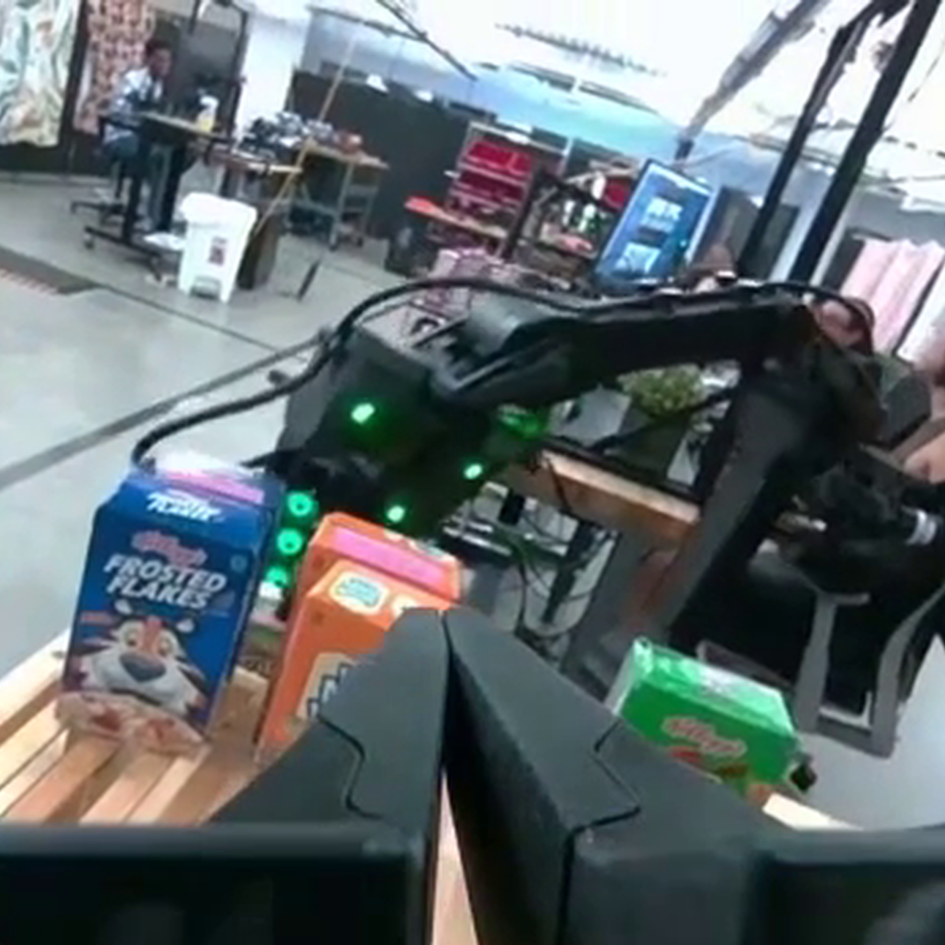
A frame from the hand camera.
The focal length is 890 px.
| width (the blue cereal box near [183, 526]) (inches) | 3.0 |
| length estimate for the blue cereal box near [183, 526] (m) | 0.141 |
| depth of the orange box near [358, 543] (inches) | 16.3 |
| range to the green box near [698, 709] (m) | 0.378 |
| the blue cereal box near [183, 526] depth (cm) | 39.0 |
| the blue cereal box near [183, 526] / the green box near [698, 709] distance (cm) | 23.7 |
